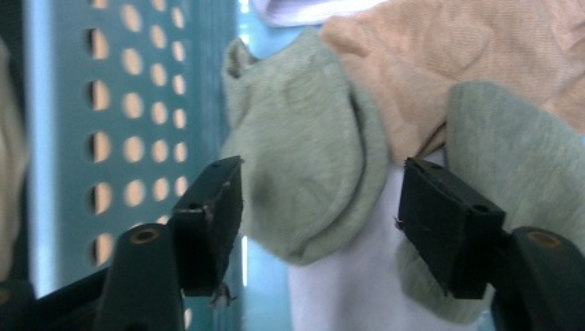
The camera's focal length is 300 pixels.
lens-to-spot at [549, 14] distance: 12.1 cm.
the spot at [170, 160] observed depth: 12.3 cm.
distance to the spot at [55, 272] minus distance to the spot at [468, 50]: -5.0 cm.
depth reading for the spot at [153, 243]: 6.3 cm.
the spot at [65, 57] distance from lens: 7.8 cm.
